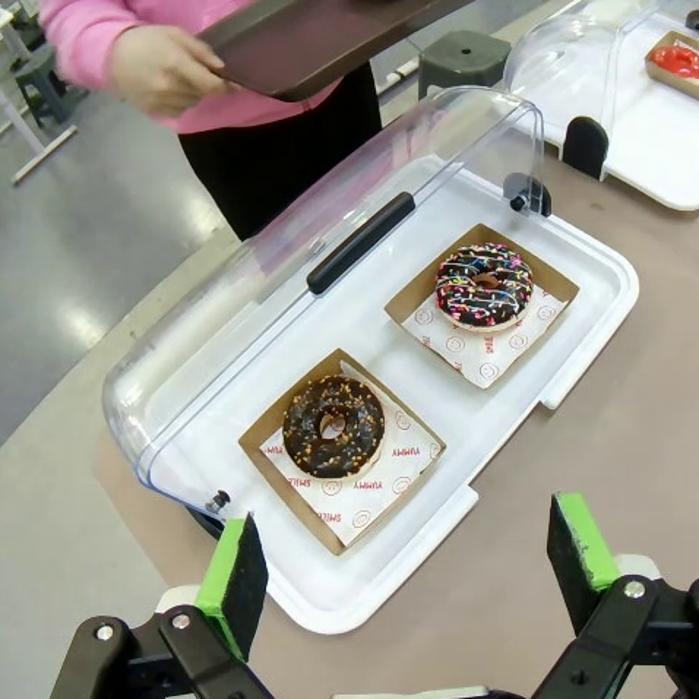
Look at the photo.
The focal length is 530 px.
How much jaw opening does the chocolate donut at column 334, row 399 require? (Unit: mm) 92 millimetres
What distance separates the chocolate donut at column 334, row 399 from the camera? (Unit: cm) 46.3 centimetres
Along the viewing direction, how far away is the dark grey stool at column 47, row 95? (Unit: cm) 244.3 centimetres
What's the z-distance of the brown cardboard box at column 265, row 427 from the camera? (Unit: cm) 47.7 centimetres
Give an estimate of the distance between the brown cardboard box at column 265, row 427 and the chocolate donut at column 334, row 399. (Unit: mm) 73 millimetres
